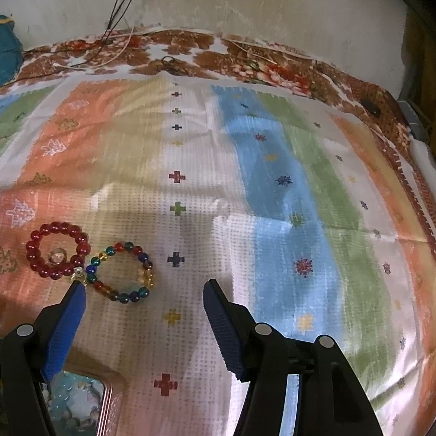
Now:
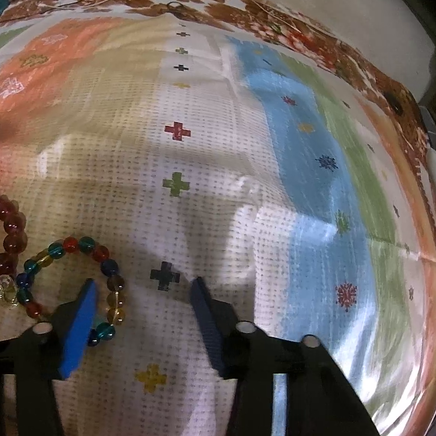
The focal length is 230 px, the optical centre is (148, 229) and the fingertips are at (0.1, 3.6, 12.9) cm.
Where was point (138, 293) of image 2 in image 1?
[161, 269]
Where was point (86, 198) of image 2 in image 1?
[126, 221]
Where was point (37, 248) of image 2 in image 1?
[98, 251]
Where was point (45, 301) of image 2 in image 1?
[105, 280]
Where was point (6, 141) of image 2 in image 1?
[66, 187]
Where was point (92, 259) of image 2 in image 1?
[133, 254]
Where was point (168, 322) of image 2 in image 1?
[179, 283]
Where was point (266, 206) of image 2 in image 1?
[232, 214]
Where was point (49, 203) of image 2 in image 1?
[103, 225]
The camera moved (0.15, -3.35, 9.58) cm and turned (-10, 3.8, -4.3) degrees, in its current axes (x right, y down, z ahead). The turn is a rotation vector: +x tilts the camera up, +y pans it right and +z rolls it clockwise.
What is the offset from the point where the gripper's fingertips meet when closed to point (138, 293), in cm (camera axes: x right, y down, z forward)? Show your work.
Same point in image 1: (161, 269)
Lens distortion: small
Without the rotation = (161, 269) rotated by (10, -3.8, 4.3) degrees = (144, 229)
Parallax in y = 229 - 293 = -64 px
Pixels from centre = 229 - 229 = 0 px
Depth = (focal length * move down - pixels from centre * move ahead) / parallax = (230 * (-3.35) - 0 * 9.58) / (-64) = (-770.5 - 0) / (-64) = -770.5 / (-64) = 12.0 cm
Right of the camera = (x - centre x) * depth / focal length = (138 - 148) * 12.0 / 230 = -0.5 cm
Down from the camera = (y - centre y) * depth / focal length = (293 - 229) * 12.0 / 230 = 3.3 cm
From the fingertips = (right, down, depth) - fingertips = (-0.5, 3.3, 12.0) - (0.1, 3.6, 12.9) = (-0.6, -0.3, -0.9) cm
Would the fingertips close on that exact spot? yes
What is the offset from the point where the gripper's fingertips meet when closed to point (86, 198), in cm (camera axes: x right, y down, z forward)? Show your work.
Same point in image 1: (126, 221)
Lens distortion: small
Without the rotation = (126, 221) rotated by (10, -3.8, 4.3) degrees = (112, 178)
Parallax in x = 112 - 86 = 26 px
Pixels from centre = 112 - 148 = -36 px
Depth = (focal length * move right - pixels from centre * move ahead) / parallax = (230 * 0.15 - (-36) * 9.58) / 26 = (34.5 - (-344.88)) / 26 = 379.38 / 26 = 14.6 cm
Right of the camera ~ -4.1 cm
Down from the camera ~ -2.1 cm
From the fingertips = (right, down, depth) - fingertips = (-4.1, -2.1, 14.6) - (0.1, 3.6, 12.9) = (-4.2, -5.7, 1.7) cm
Would the fingertips close on that exact spot? no
